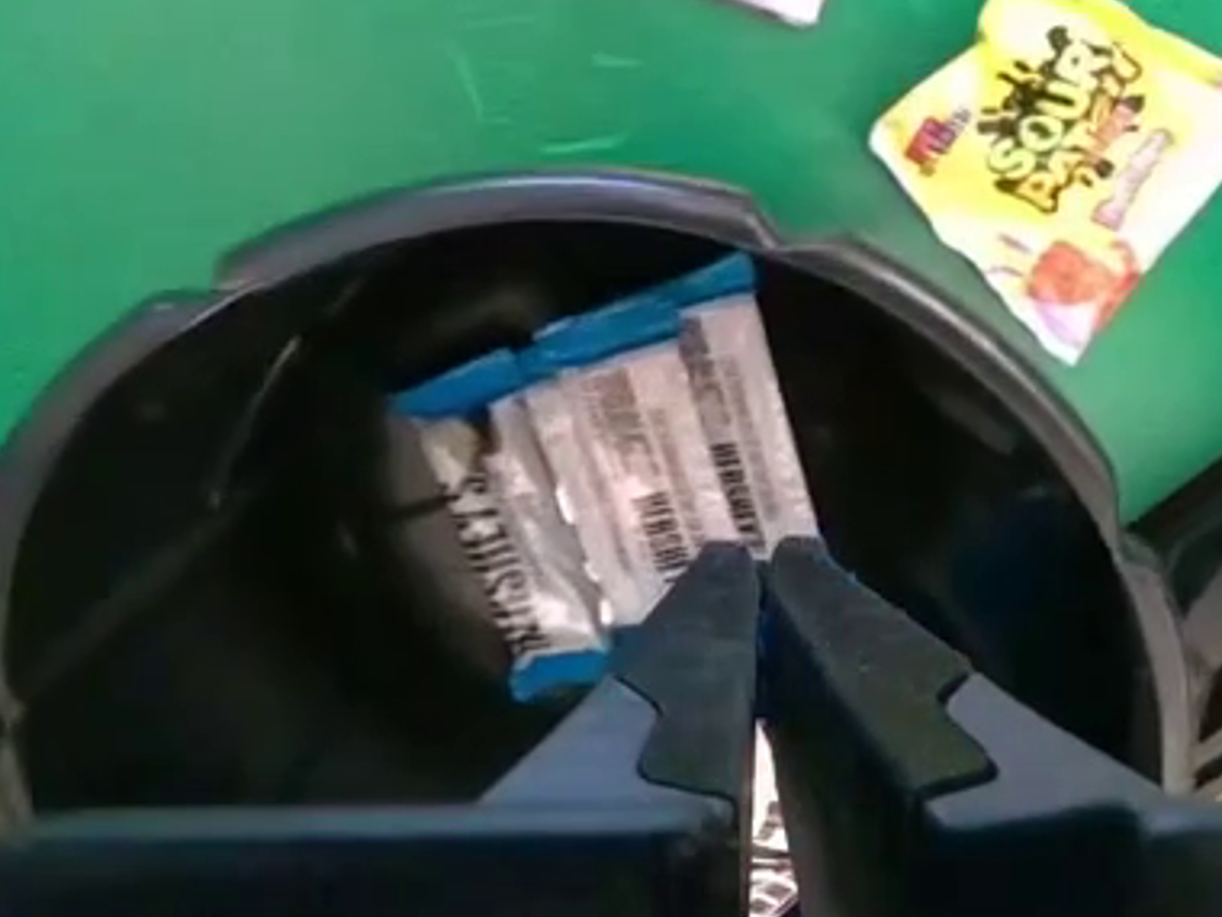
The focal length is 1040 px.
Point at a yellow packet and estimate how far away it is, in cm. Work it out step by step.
Pixel: (1075, 133)
Edge pixels: (958, 56), (1174, 229)
Apparent span = √((1174 - 958)² + (229 - 56)²) = 277 px
Physical span ≈ 6.6 cm
Distance from the camera = focal length · physical span / apparent span = 1040 · 6.6 / 277 = 24.8 cm
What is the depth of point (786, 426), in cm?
25.6
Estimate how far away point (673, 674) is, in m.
0.07
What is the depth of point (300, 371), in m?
0.22
